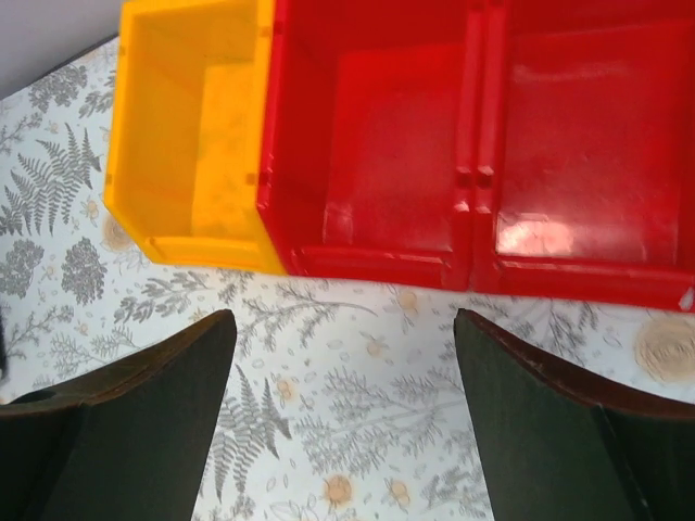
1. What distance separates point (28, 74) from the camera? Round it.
About 44 cm
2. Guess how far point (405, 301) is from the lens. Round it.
About 29 cm
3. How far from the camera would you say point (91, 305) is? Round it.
About 39 cm
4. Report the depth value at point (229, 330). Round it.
About 14 cm
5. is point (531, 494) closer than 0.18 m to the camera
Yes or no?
Yes
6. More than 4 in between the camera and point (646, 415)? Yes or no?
No
